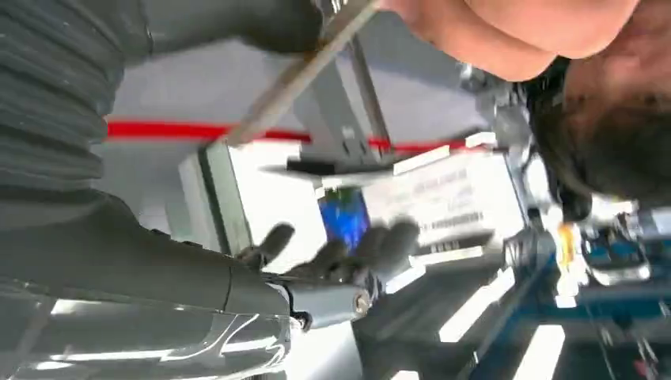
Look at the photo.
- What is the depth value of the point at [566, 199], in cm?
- about 175.7 cm
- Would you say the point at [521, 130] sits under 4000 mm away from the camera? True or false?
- true
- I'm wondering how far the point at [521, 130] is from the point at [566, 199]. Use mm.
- about 436 mm
